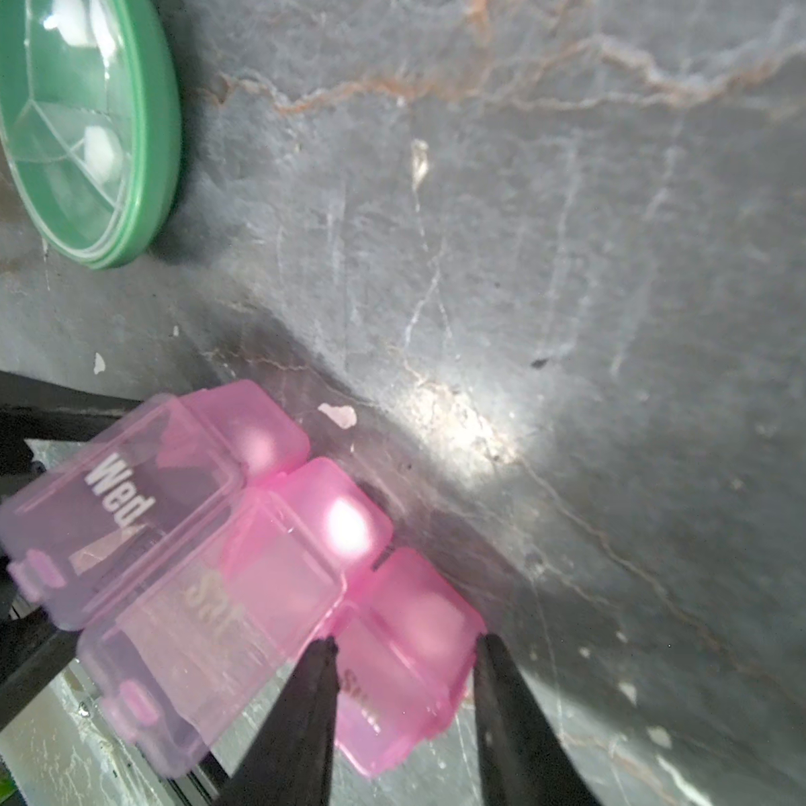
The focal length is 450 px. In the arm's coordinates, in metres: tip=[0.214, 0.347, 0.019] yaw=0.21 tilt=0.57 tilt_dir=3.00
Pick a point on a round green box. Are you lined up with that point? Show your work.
Round green box: pixel (85, 131)
Spot straight below the gripper: (406, 657)
Error right in the image ≈ -0.103 m
Error up in the image ≈ 0.106 m
Image right, in the arm's axes = (cos(yaw), sin(yaw)) = (cos(0.21), sin(0.21)) = (0.978, 0.208)
Image up, in the arm's axes = (-sin(yaw), cos(yaw)) = (-0.208, 0.978)
Move = error right × image right + error up × image up = -0.103 × (0.978, 0.208) + 0.106 × (-0.208, 0.978) = (-0.123, 0.082) m
New position = tip + move = (0.214, 0.347) + (-0.123, 0.082) = (0.091, 0.429) m
Distance to move = √((-0.123)² + 0.082²) = 0.148 m
Lined up (within 0.02 m)? 0.148 ≥ 0.02, so no
